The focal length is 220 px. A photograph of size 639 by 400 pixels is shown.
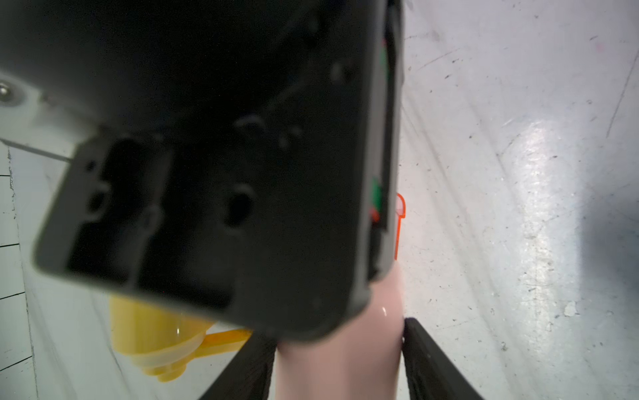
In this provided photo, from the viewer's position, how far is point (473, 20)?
133 mm

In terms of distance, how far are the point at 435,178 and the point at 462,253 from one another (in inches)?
1.91

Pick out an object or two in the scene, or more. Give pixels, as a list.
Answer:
- tray (399, 224)

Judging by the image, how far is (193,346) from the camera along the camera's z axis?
12.3cm

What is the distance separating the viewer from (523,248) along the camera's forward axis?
0.445 ft

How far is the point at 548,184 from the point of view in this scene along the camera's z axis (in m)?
0.13

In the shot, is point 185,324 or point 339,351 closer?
point 339,351

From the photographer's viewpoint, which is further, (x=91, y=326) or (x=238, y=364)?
(x=91, y=326)

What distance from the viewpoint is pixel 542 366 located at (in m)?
0.14

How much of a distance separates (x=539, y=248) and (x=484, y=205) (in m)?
0.04

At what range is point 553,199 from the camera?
0.429 ft

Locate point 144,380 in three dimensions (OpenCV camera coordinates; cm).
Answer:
(-17.1, 15.8, 20.9)

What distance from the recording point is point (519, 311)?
13.9cm

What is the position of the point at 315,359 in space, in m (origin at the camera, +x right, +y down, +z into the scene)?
(-0.004, 0.056, 0.084)

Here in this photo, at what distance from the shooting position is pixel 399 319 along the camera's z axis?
0.09m

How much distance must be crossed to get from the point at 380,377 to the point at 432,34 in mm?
173

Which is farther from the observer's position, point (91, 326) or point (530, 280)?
point (91, 326)

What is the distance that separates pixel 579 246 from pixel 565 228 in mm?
12
